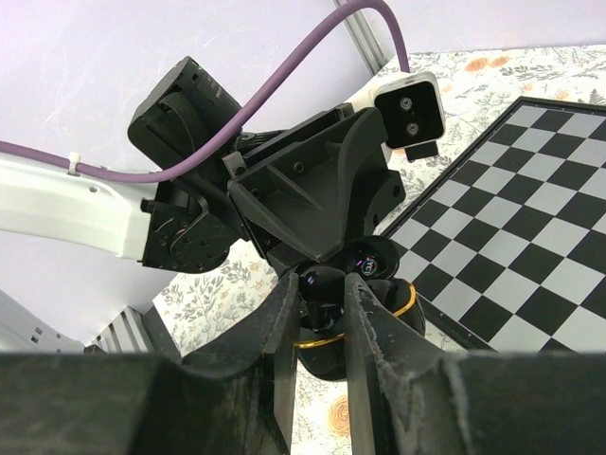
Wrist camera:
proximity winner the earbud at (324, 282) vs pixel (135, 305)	the earbud at (324, 282)
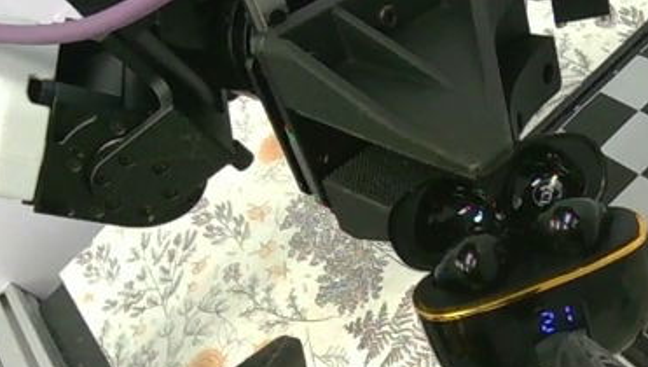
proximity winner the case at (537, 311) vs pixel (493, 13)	the case at (537, 311)
